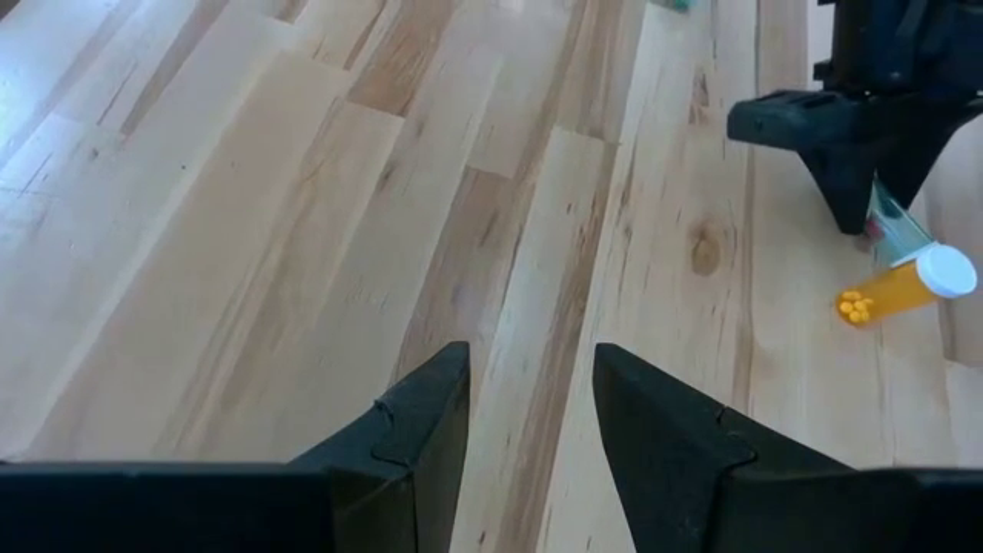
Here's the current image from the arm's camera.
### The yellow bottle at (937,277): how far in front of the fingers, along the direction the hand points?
13.3 cm

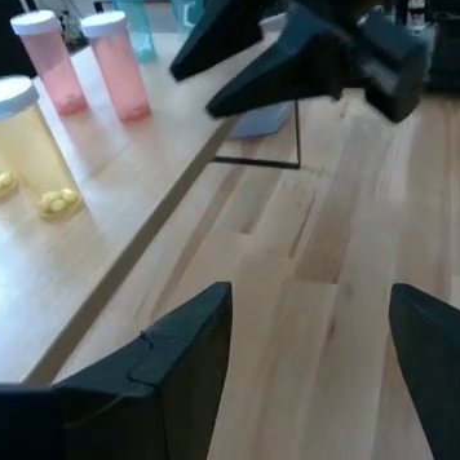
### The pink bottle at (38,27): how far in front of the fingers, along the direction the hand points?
18.7 cm

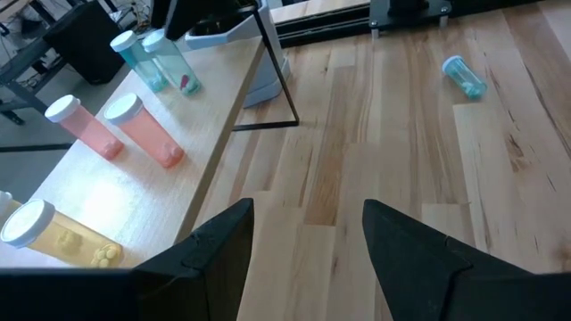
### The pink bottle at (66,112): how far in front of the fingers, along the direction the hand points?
13.9 cm

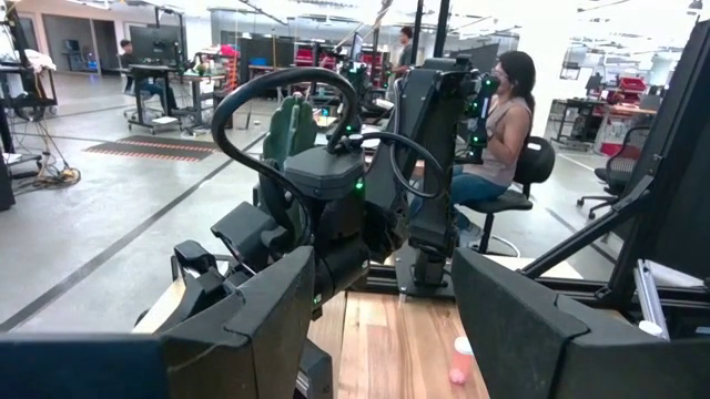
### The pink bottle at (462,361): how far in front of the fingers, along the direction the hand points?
28.6 cm

